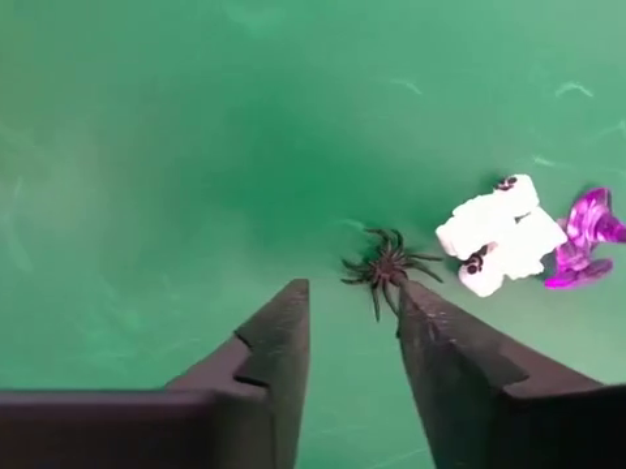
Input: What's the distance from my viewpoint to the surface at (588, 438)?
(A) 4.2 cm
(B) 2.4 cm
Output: (A)
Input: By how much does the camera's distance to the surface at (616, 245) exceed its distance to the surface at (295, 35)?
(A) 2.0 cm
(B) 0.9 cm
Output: (A)
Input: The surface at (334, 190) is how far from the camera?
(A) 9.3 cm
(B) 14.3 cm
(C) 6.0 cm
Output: (B)
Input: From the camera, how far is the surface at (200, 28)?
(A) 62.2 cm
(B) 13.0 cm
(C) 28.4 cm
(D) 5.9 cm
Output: (B)
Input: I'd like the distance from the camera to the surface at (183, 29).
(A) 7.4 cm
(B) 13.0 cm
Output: (B)
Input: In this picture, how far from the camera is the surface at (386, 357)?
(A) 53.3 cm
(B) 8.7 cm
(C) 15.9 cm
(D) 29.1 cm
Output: (C)
